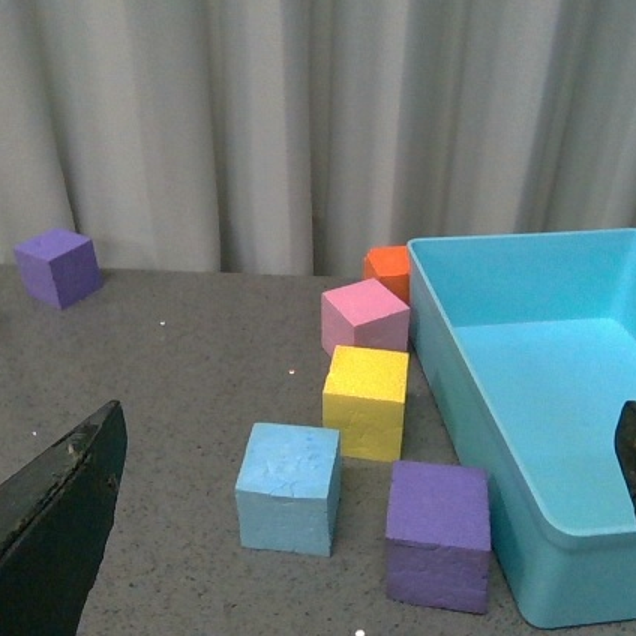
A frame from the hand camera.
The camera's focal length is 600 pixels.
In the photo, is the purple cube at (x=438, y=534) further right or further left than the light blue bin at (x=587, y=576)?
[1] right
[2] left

2

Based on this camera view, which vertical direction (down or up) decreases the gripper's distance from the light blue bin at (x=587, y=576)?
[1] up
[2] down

2

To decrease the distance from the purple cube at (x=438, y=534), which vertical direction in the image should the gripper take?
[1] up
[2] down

2

